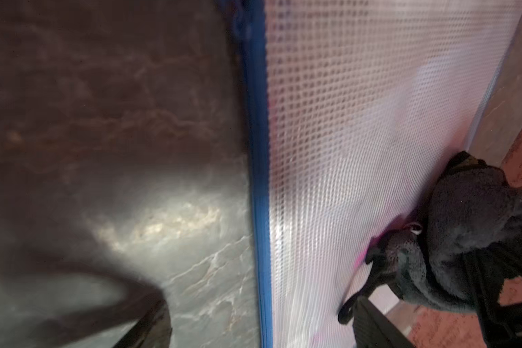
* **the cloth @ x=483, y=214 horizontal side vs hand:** Right.
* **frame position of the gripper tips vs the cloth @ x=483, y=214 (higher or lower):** Lower.
